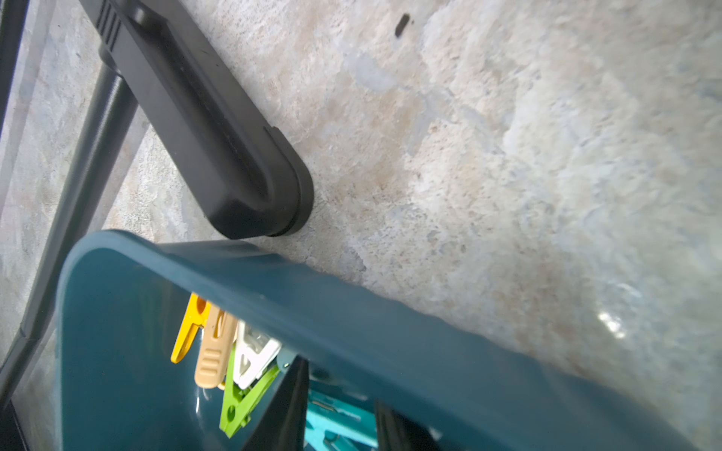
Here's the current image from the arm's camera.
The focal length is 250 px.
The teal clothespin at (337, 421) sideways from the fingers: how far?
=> left by 4 mm
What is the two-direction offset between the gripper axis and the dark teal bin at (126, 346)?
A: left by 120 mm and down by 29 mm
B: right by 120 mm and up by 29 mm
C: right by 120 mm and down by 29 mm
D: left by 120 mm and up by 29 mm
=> A: left by 120 mm and down by 29 mm
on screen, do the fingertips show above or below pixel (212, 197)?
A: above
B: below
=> B: below
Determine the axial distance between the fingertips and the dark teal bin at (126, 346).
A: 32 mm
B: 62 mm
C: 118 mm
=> A: 32 mm
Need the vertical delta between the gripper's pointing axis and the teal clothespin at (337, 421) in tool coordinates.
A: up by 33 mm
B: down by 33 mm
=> B: down by 33 mm
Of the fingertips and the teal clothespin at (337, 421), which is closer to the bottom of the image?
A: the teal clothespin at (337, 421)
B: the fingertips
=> A: the teal clothespin at (337, 421)
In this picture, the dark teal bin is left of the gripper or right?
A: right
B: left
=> B: left
